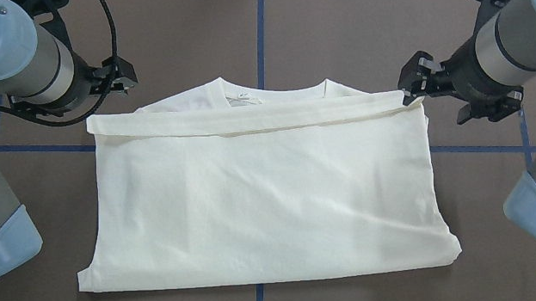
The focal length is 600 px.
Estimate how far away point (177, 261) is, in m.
0.813
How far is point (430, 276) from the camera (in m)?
0.832
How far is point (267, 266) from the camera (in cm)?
81.3
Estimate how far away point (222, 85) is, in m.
0.931
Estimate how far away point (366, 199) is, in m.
0.858
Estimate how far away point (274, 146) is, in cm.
89.5
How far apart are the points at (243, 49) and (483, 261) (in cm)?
49.4
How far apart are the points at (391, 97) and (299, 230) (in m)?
0.257
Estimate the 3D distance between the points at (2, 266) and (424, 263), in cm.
53.0
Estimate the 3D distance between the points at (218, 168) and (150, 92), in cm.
17.5
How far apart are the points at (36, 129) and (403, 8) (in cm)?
61.3
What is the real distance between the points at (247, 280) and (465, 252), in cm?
30.8
